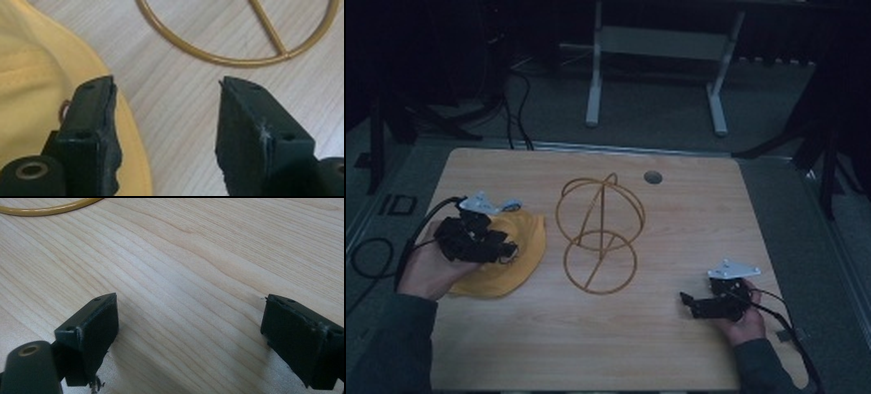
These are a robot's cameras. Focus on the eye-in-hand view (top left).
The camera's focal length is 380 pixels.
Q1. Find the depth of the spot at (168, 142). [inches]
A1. About 9.8 in.

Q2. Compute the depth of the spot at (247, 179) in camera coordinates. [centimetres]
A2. The camera is 8.6 cm from the spot at (247, 179).

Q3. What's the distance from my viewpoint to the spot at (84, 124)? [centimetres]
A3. About 8.2 cm.

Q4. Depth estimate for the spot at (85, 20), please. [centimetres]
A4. 27.0 cm from the camera.

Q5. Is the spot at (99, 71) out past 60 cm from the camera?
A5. no

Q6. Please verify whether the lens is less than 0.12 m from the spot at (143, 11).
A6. no

